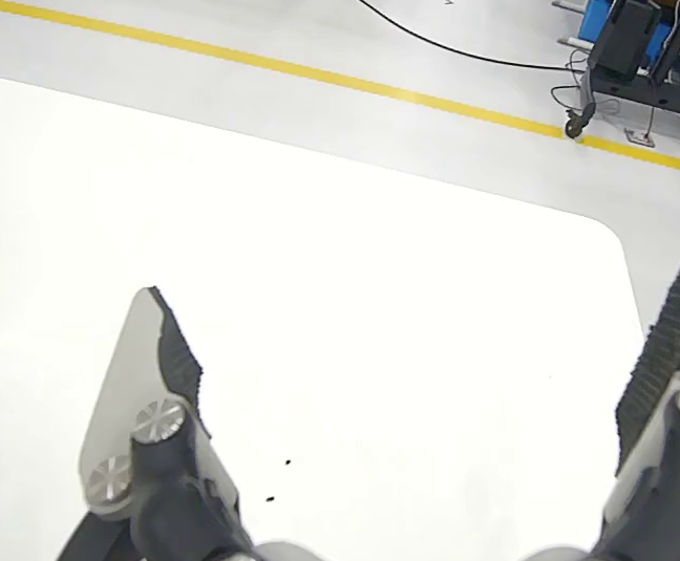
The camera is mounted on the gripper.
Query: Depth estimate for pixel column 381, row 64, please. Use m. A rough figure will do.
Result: 2.10 m, roughly.
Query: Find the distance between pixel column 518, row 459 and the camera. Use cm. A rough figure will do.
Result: Somewhere near 28 cm.
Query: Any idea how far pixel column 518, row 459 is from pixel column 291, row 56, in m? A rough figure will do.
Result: About 2.08 m, straight-line.
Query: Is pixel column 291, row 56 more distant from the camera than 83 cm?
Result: Yes
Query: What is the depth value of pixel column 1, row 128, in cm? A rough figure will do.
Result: That's 42 cm.
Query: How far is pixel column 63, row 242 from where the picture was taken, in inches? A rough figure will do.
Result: Roughly 14 in.
